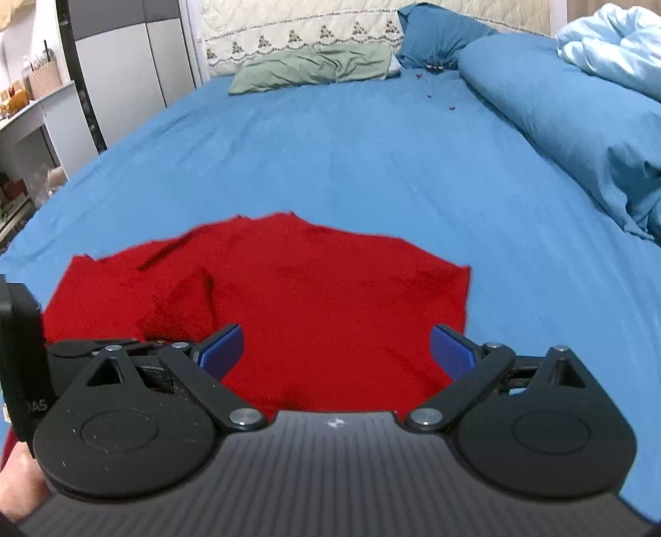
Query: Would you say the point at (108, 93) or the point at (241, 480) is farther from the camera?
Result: The point at (108, 93)
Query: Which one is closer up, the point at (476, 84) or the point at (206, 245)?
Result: The point at (206, 245)
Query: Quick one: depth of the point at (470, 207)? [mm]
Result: About 377 mm
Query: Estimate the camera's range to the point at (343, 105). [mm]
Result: About 727 mm
